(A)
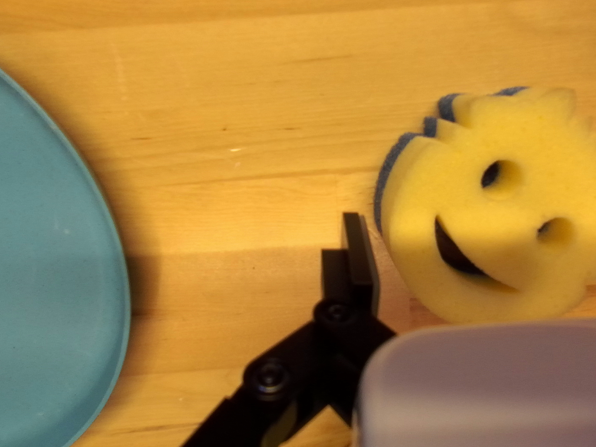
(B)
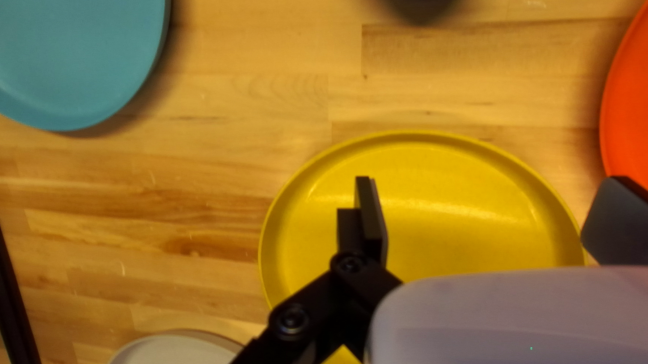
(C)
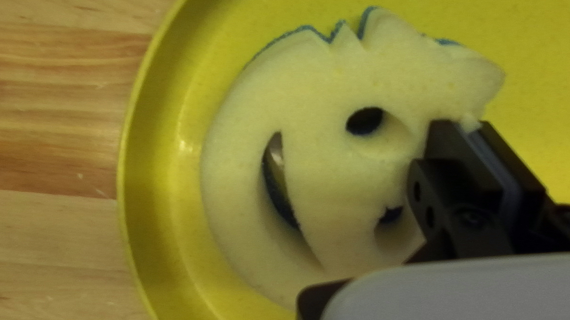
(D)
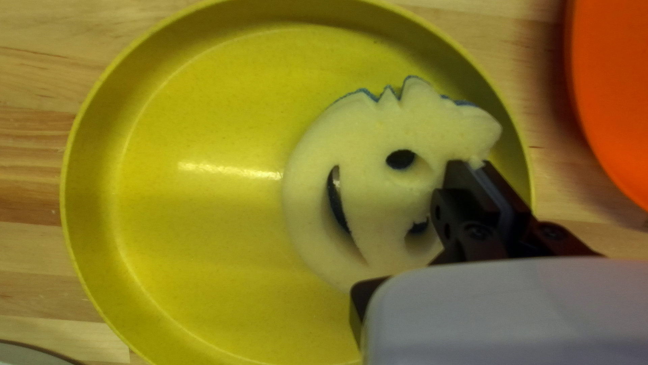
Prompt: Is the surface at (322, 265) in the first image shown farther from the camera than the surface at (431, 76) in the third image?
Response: No

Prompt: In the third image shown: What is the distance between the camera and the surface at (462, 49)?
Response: Approx. 14.9 centimeters

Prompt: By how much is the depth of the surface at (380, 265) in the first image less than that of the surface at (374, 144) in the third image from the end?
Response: 6.7 centimeters

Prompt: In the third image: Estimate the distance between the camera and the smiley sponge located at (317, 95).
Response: Approx. 15.4 centimeters

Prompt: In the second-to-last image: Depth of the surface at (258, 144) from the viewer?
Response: Approx. 16.2 centimeters

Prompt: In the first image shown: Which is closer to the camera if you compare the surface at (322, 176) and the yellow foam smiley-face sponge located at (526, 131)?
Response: The yellow foam smiley-face sponge located at (526, 131)

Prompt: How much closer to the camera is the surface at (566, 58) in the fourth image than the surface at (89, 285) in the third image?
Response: 4.6 centimeters

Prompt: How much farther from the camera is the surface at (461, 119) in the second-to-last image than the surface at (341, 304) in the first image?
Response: 4.6 centimeters

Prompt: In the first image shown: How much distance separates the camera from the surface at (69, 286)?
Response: Approx. 22.5 centimeters

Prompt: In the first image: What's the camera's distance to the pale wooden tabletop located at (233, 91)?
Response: Approx. 20.0 centimeters

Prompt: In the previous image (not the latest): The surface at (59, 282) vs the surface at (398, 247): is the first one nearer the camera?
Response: No

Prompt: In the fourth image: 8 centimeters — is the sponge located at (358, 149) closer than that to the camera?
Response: No

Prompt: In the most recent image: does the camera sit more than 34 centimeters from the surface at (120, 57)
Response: No

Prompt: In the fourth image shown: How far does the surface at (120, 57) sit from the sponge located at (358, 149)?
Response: Approx. 11.3 centimeters

